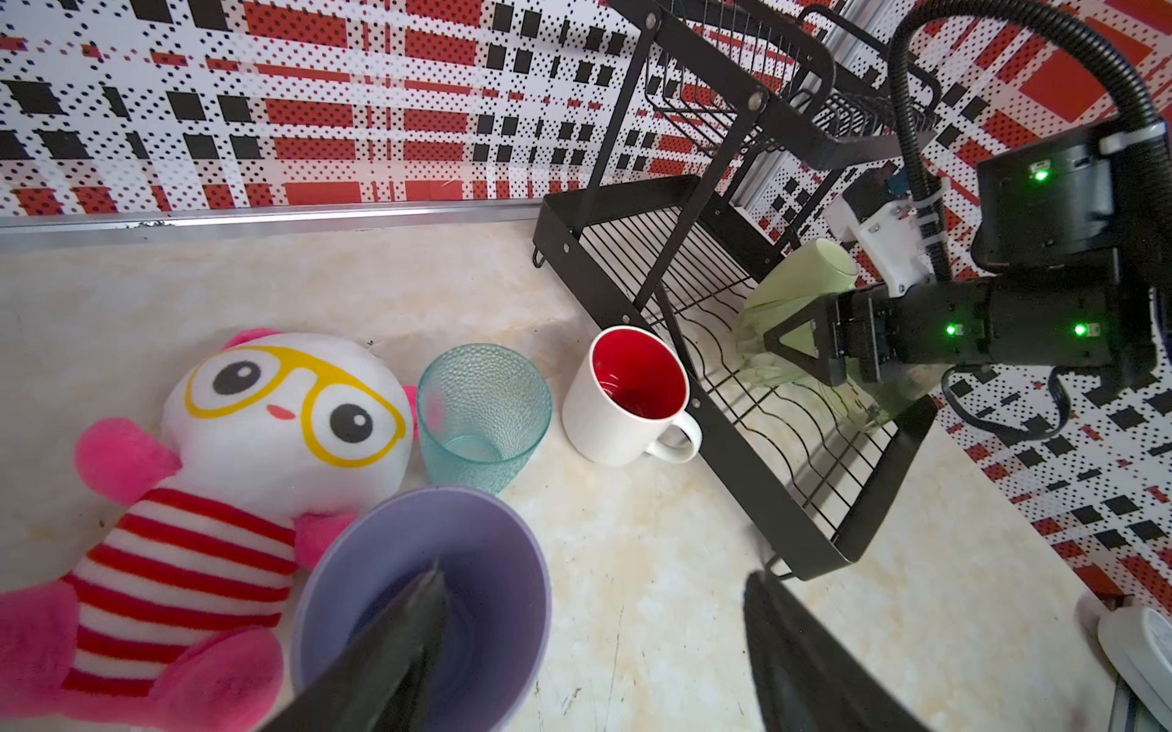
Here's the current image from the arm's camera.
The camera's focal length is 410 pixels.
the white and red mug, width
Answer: The physical width of the white and red mug comes out to 0.099 meters.
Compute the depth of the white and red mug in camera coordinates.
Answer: The distance from the camera to the white and red mug is 0.378 meters.
